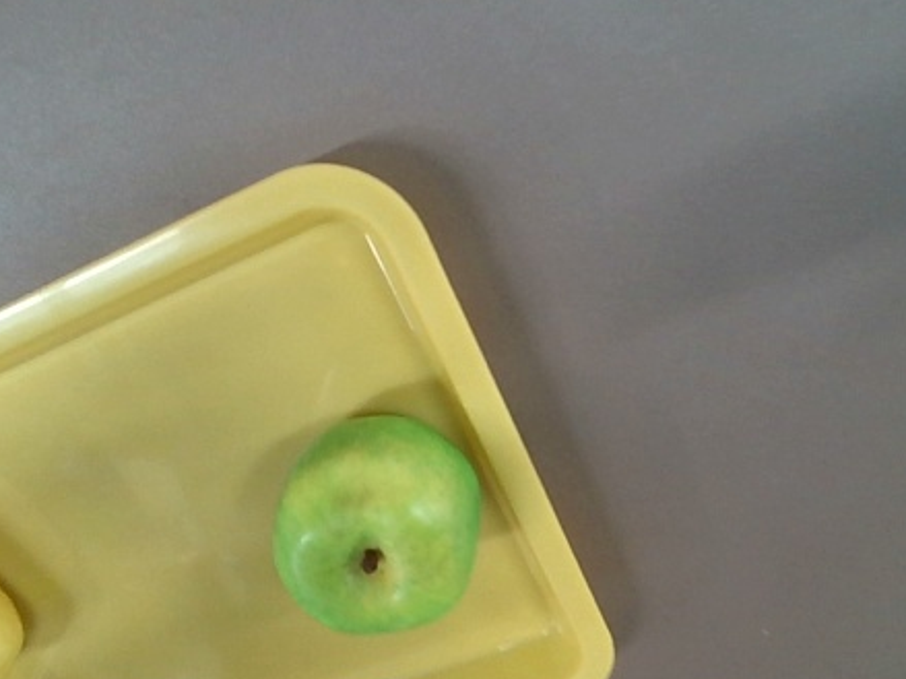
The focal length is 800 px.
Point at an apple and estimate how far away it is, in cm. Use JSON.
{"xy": [378, 521], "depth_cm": 27.4}
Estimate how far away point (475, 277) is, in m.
0.305
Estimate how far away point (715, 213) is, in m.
0.293
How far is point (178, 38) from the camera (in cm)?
26.7
